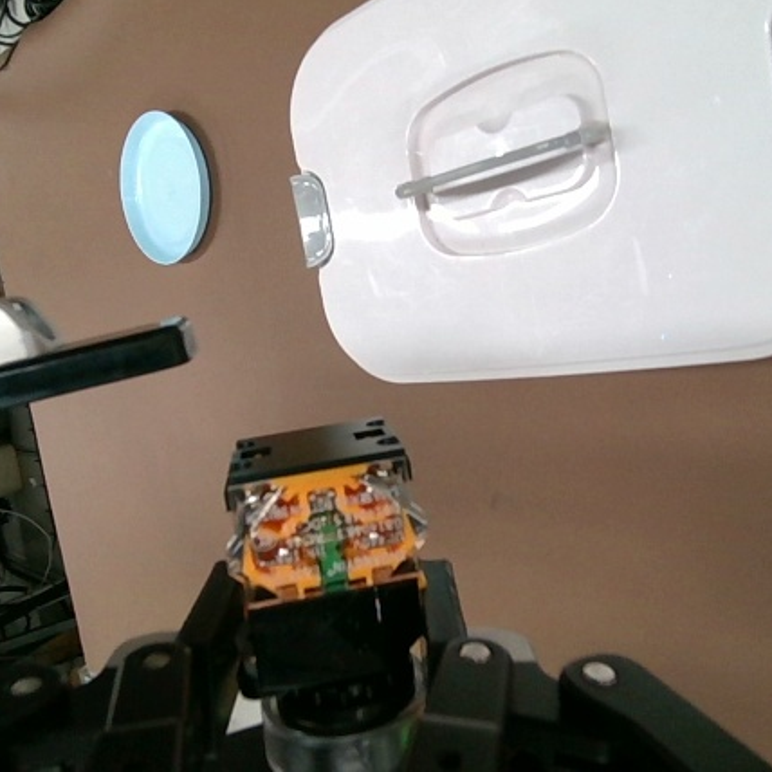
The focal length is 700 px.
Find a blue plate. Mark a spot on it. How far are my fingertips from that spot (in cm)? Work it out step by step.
Where the fingertips would meet: pixel (331, 596), depth ~ 16.4 cm
Blue plate: pixel (163, 157), depth ~ 85.4 cm
Forward = object depth - fingertip depth = 85.4 - 16.4 = 69.0 cm
Right of the fingertips ~ -25.2 cm
Down from the fingertips ~ -28.6 cm
Straight-line distance = sqrt(forward**2 + right**2 + down**2) = sqrt(69.0**2 + (-25.2)**2 + (-28.6)**2) = 78.8 cm
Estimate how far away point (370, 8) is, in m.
0.420
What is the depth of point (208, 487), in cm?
93.6
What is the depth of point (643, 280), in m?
0.339
